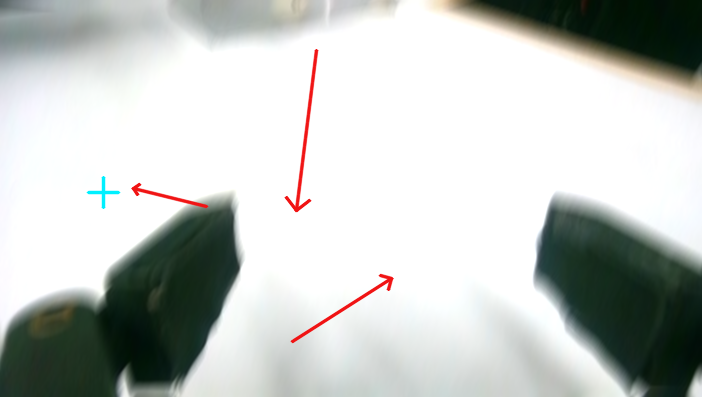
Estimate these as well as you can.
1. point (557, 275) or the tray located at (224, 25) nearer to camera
point (557, 275)
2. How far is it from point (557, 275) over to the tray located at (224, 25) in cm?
42.6
